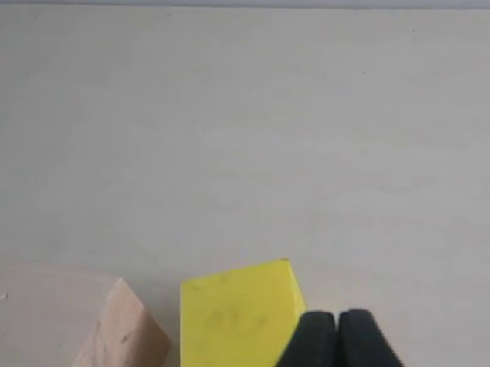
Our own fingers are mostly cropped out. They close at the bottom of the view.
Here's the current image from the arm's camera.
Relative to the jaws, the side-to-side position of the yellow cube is 4.4 centimetres to the left.
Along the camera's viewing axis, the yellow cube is 31.2 centimetres out.
